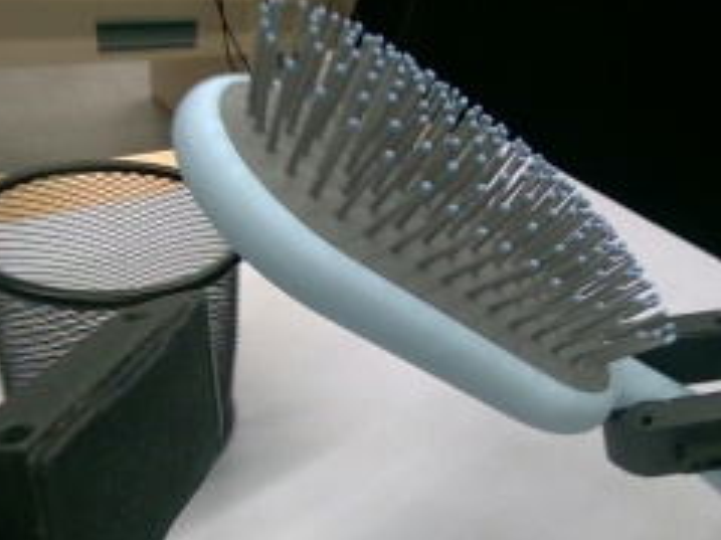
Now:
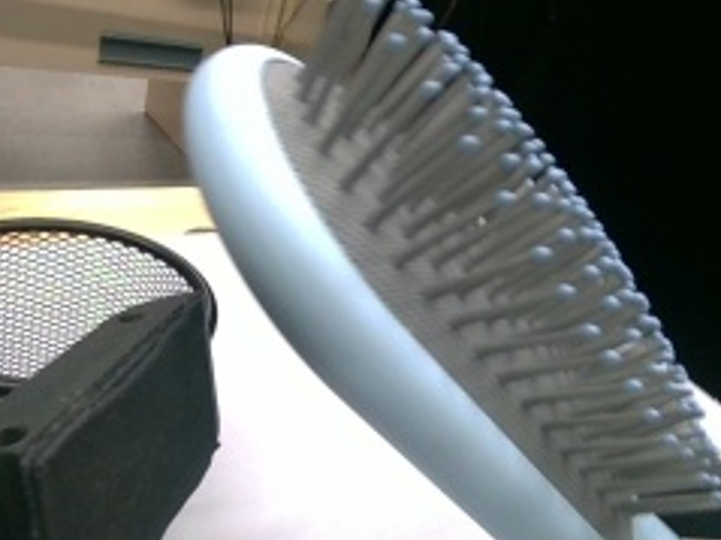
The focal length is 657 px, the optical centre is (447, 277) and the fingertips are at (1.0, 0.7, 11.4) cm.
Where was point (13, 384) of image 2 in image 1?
[88, 299]
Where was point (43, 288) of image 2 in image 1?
[90, 220]
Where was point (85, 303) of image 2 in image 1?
[130, 227]
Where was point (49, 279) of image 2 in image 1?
[94, 214]
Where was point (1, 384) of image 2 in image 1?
[79, 297]
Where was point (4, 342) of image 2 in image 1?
[70, 263]
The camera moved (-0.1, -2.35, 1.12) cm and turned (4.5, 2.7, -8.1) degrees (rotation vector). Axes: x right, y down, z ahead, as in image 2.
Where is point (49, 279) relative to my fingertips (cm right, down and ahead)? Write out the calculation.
Same point in image 1: (94, 214)
Lens distortion: small
Corrected for the turn = (94, 214) rotated by (-4.5, -2.7, 8.1) degrees = (65, 212)
Shift in y = 212 - 279 = -67 px
Pixels from centre = 212 - 277 = -65 px
Depth = (focal length · move down - pixels from centre · move ahead) / shift = (657 · (-2.35) - (-65) · 1.12) / (-67) = (-1543.95 - (-72.8)) / (-67) = -1471.15 / (-67) = 22.0 cm
Right of the camera = (x - centre x) · depth / focal length = (49 - 447) · 22.0 / 657 = -13.3 cm
Down from the camera = (y - centre y) · depth / focal length = (279 - 277) · 22.0 / 657 = 0.1 cm
From the fingertips = (right, down, depth) - fingertips = (-13.3, 0.1, 22.0) - (1.0, 0.7, 11.4) = (-14.3, -0.6, 10.6) cm
Would the fingertips close on that exact spot? no
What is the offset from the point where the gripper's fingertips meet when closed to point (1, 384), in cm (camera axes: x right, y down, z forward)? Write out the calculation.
Same point in image 1: (79, 297)
Lens distortion: small
Corrected for the turn = (79, 297) rotated by (-4.5, -2.7, 8.1) degrees = (34, 294)
Shift in y = 294 - 384 = -90 px
Pixels from centre = 294 - 277 = 17 px
Depth = (focal length · move down - pixels from centre · move ahead) / shift = (657 · (-2.35) - 17 · 1.12) / (-90) = (-1543.95 - 19.04) / (-90) = -1562.99 / (-90) = 17.4 cm
Right of the camera ≈ -12.0 cm
Down from the camera ≈ 2.8 cm
From the fingertips = (right, down, depth) - fingertips = (-12.0, 2.8, 17.4) - (1.0, 0.7, 11.4) = (-13.0, 2.1, 6.0) cm
Would the fingertips close on that exact spot? no
